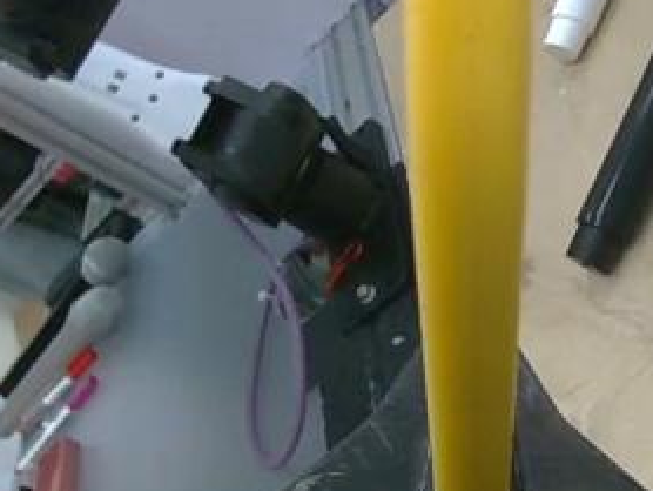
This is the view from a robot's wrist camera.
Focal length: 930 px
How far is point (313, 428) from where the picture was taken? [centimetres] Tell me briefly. About 65.2 cm from the camera.
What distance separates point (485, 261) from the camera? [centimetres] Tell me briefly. Maybe 6.3 cm.
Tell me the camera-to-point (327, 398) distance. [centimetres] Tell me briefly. Its depth is about 65.4 cm.
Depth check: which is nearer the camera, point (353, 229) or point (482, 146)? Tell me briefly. Point (482, 146), I think.
